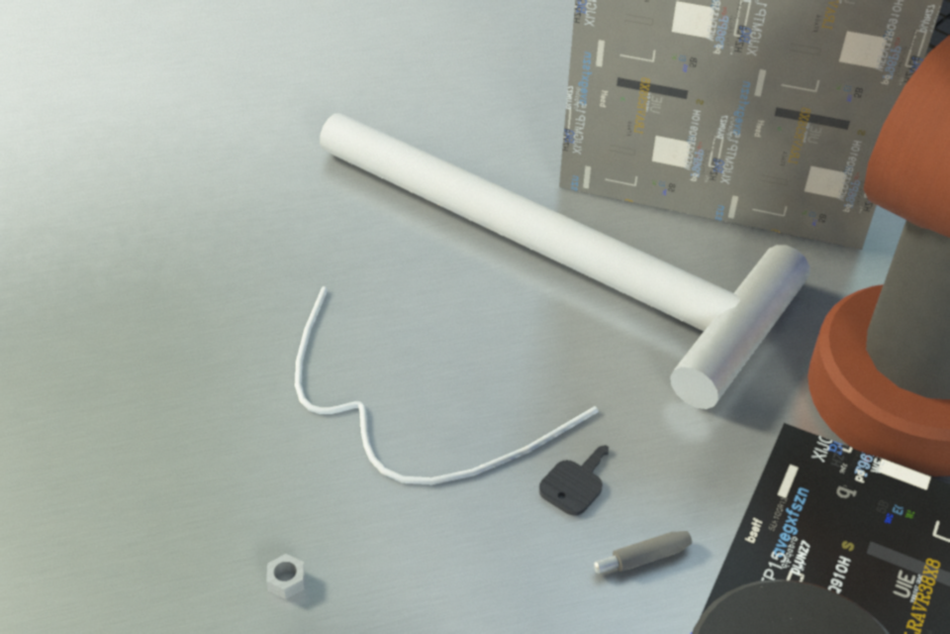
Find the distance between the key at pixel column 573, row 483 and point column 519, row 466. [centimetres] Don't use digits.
Three centimetres
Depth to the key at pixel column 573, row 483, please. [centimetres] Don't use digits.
Sixty-one centimetres
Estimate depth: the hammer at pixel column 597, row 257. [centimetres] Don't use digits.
Seventy centimetres
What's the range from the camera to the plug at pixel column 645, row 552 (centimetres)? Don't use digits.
Fifty-eight centimetres
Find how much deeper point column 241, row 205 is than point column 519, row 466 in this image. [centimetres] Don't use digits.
Thirteen centimetres
